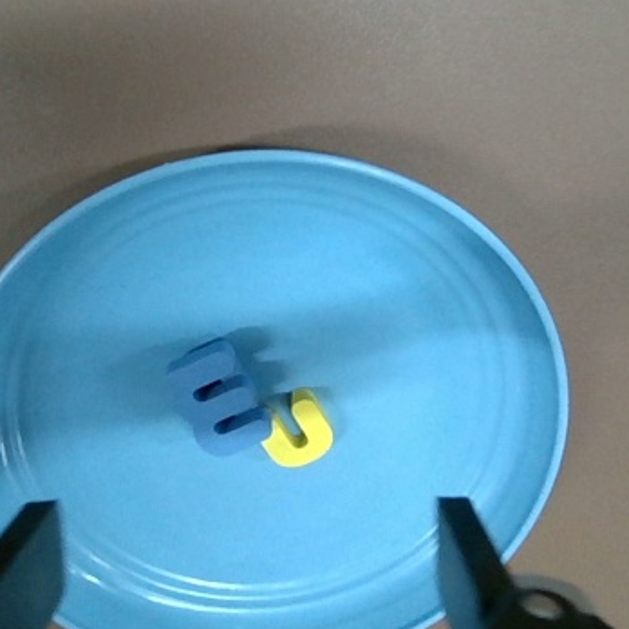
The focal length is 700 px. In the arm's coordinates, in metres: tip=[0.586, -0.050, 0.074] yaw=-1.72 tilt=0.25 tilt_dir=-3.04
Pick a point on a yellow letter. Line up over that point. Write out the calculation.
Yellow letter: pixel (297, 431)
Going straight down, the gripper lands at: (247, 372)
Offset right in the image ≈ 0.016 m
Offset up in the image ≈ -0.028 m
Image right, in the arm's axes = (cos(yaw), sin(yaw)) = (cos(-1.72), sin(-1.72)) = (-0.149, -0.989)
Image up, in the arm's axes = (-sin(yaw), cos(yaw)) = (0.989, -0.149)
Move = offset right · image right + offset up · image up = 0.016 · (-0.149, -0.989) + (-0.028) · (0.989, -0.149) = (-0.030, -0.012) m
Target = tip + move = (0.586, -0.050) + (-0.030, -0.012) = (0.556, -0.062) m
Distance to move = √((-0.030)² + (-0.012)²) = 0.032 m
Lined up already (within 0.02 m)? 0.032 ≥ 0.02, so no
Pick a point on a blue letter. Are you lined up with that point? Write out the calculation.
Blue letter: pixel (217, 396)
Going straight down, the gripper lands at: (247, 372)
Offset right in the image ≈ -0.009 m
Offset up in the image ≈ -0.005 m
Image right, in the arm's axes = (cos(yaw), sin(yaw)) = (cos(-1.72), sin(-1.72)) = (-0.149, -0.989)
Image up, in the arm's axes = (-sin(yaw), cos(yaw)) = (0.989, -0.149)
Move = offset right · image right + offset up · image up = -0.009 · (-0.149, -0.989) + (-0.005) · (0.989, -0.149) = (-0.004, 0.010) m
Target = tip + move = (0.586, -0.050) + (-0.004, 0.010) = (0.582, -0.040) m
Distance to move = √((-0.004)² + 0.010²) = 0.011 m
Lined up (within 0.02 m)? 0.011 < 0.02, so yes
